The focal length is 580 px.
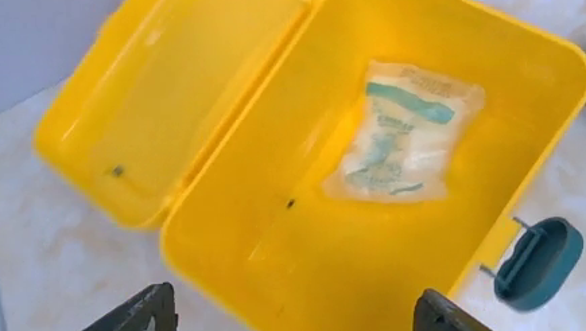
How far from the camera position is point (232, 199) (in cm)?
38.1

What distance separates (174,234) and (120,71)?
17.1 centimetres

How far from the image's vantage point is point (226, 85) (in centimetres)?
39.2

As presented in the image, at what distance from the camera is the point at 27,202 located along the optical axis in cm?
51.9

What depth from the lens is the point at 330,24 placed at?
0.37 m

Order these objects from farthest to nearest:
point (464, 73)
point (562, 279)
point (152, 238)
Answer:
point (152, 238) → point (464, 73) → point (562, 279)

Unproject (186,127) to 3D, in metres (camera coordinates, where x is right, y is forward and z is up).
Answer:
(-0.071, 0.392, 0.025)

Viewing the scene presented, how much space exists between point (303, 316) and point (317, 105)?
0.15m

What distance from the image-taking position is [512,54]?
338 mm

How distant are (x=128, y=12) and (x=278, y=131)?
16.0 cm

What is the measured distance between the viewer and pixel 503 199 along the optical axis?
15.86 inches

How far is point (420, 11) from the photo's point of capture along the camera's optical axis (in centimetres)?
36.0

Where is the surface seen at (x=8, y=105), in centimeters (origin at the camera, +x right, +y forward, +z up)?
(-27.0, 55.6, 5.6)

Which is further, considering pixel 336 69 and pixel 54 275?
pixel 54 275

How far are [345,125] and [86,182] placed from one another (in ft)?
0.63

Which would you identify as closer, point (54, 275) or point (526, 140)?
point (526, 140)

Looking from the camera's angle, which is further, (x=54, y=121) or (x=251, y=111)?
(x=54, y=121)

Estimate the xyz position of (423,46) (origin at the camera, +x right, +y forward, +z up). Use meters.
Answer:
(0.085, 0.389, 0.077)

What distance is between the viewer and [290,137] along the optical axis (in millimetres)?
403

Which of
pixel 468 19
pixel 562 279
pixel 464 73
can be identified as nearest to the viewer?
pixel 562 279

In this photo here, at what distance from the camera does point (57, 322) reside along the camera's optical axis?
1.551 ft

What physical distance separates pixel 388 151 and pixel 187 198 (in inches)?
5.76

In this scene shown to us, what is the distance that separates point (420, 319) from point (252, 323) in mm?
193
